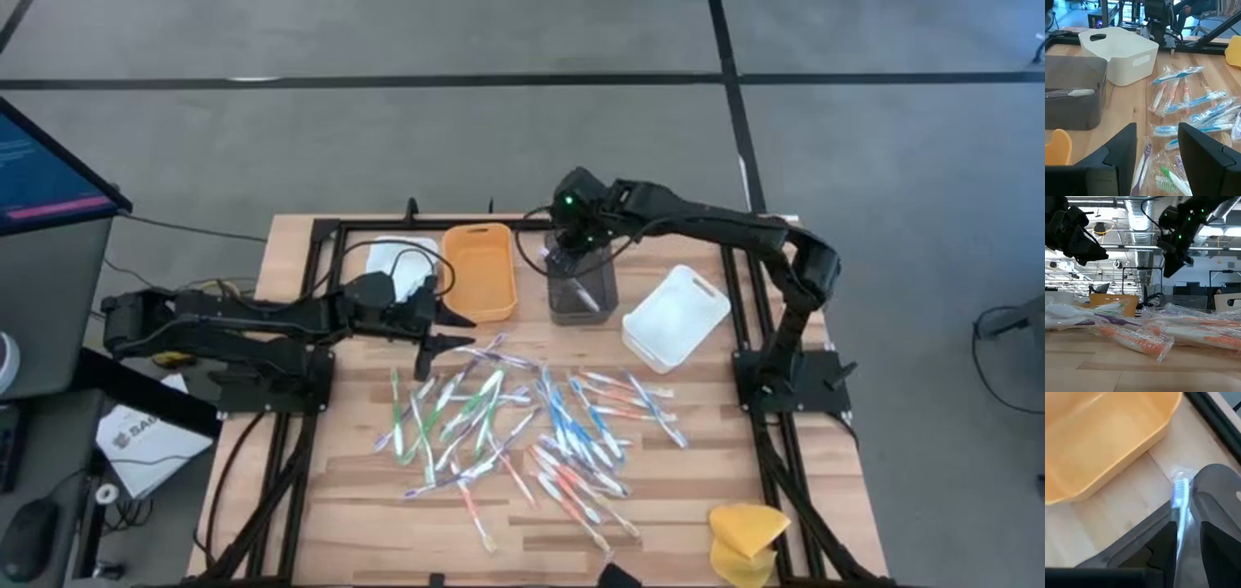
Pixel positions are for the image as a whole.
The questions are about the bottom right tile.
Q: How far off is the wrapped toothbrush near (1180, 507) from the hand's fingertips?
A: 0.096 m
